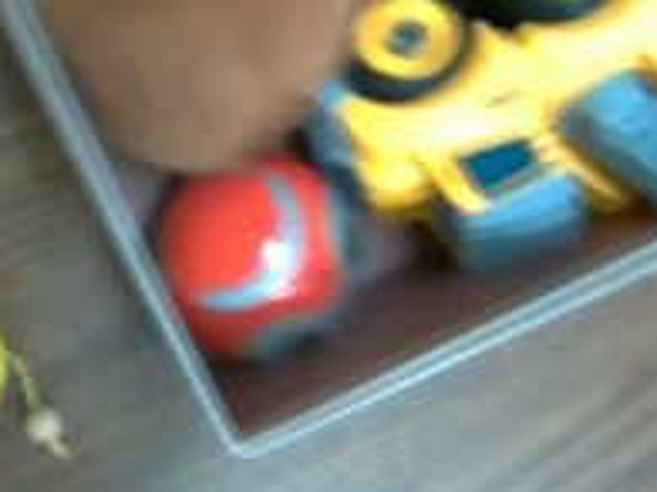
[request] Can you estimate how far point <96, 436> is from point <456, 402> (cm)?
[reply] approx 12 cm
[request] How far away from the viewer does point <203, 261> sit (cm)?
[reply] Point <203, 261> sits about 29 cm away.
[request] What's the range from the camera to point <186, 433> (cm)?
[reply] Roughly 35 cm from the viewpoint.
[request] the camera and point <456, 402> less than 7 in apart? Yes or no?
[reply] No
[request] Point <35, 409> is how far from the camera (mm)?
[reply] The depth is 333 mm.
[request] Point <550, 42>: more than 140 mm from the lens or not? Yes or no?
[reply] Yes
